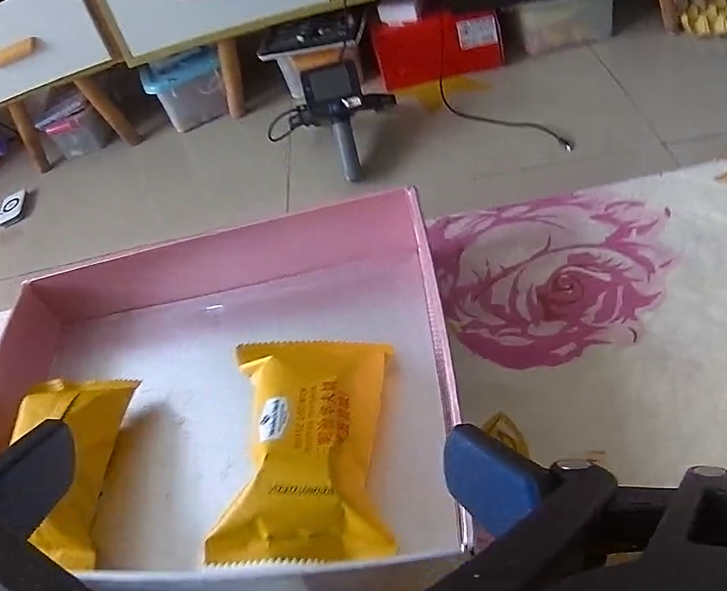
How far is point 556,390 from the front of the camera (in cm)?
28.2

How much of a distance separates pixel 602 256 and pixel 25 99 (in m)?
1.157

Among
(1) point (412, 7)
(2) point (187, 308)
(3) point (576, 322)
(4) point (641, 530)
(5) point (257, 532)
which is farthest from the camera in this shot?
(1) point (412, 7)

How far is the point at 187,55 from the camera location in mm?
1062

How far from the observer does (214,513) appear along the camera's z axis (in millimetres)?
270

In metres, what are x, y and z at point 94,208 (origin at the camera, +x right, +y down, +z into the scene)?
(-0.483, -0.159, 1.050)

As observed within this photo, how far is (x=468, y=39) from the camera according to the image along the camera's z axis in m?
1.015

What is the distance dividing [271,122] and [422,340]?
871 millimetres

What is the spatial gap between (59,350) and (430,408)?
0.775 feet

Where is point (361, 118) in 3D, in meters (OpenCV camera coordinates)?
(0.002, -0.300, 1.040)

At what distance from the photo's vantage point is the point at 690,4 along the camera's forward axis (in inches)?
40.38

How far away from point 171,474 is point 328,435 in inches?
3.94

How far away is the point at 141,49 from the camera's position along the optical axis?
97.0cm

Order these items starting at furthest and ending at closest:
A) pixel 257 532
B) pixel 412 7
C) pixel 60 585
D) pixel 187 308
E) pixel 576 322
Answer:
pixel 412 7 → pixel 187 308 → pixel 576 322 → pixel 257 532 → pixel 60 585

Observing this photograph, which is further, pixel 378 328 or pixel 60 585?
pixel 378 328

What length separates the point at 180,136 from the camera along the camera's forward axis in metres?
1.139

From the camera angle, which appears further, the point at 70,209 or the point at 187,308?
the point at 70,209

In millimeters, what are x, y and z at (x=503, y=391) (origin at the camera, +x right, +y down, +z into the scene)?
(67, 45, 288)

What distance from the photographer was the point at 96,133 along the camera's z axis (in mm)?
1143

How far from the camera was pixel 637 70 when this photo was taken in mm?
986

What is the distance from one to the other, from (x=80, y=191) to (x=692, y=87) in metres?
1.137

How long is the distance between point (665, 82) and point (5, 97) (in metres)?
1.197

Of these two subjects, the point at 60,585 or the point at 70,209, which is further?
the point at 70,209
